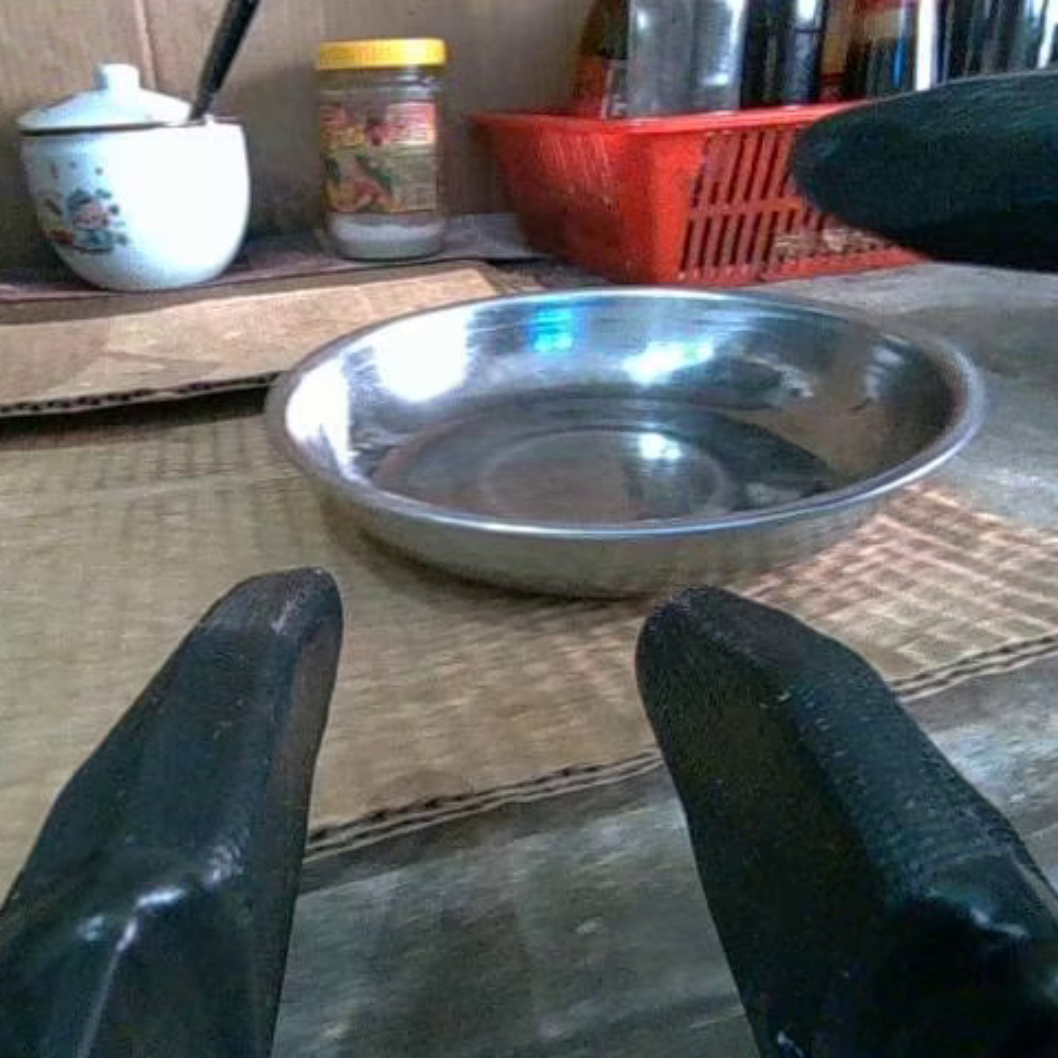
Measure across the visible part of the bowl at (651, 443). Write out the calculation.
Real size ≈ 13.3 cm
Edge pixels: (276, 443), (966, 443)
Size in pixels = 966 - 276 = 690 px
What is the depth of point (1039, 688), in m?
0.158
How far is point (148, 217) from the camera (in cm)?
45.6
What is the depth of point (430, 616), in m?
0.180
